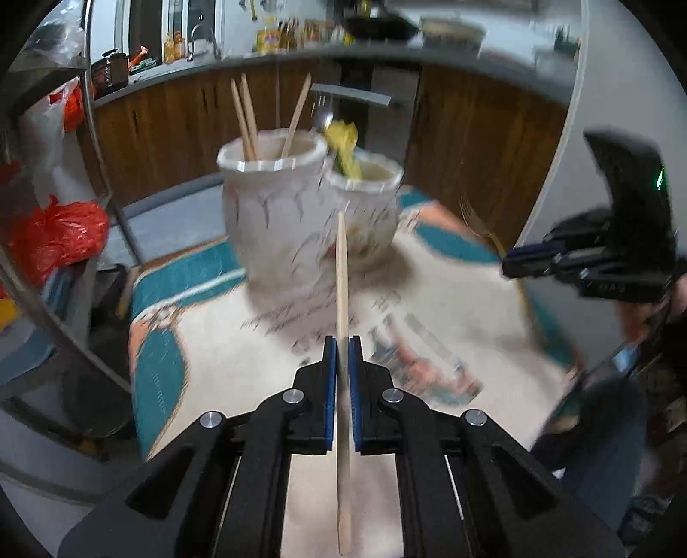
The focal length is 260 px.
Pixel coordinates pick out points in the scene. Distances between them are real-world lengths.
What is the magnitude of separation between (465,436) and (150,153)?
5.419 ft

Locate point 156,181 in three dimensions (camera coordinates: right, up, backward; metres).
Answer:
(-1.067, 0.582, -1.184)

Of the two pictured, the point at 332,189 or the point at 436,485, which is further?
the point at 332,189

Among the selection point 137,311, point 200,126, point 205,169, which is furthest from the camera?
point 205,169

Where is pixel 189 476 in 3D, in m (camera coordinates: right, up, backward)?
(-0.038, -0.049, -0.044)

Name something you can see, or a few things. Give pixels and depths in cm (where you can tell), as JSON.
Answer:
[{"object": "wooden chopstick", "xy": [342, 274], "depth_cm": 15.4}, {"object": "taller jar", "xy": [275, 214], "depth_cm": 17.2}, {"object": "shorter jar", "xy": [365, 210], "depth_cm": 22.1}, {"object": "metal rack", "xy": [95, 142]}]

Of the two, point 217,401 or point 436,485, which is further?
point 217,401

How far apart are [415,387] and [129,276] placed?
32.78 inches

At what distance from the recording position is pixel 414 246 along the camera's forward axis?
31.2 centimetres

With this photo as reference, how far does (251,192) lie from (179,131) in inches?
56.95

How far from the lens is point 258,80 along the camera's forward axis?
1.124 m

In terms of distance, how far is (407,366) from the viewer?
0.665 feet

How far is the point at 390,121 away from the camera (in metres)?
0.694

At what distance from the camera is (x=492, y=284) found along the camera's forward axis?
273 millimetres

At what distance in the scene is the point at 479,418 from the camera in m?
0.066

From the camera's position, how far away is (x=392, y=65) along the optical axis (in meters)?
0.570

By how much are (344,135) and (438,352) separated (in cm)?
22.6

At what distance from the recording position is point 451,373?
198 millimetres
